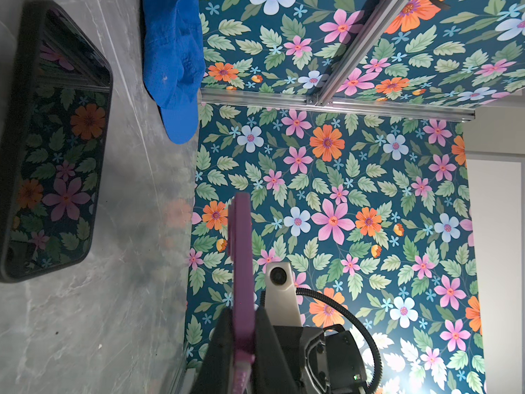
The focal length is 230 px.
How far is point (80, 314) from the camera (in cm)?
19.7
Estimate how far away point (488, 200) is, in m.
0.860
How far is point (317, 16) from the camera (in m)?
0.472
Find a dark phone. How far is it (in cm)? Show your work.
Position in the image: (52, 143)
Opposite edges: (32, 277), (72, 20)
Size in the image = √((72 − 32)² + (277 − 20)²) = 260 px
Physical size ≈ 14.9 cm
Distance from the camera = focal length × physical size / size in the image = 230 × 14.9 / 260 = 13.2 cm
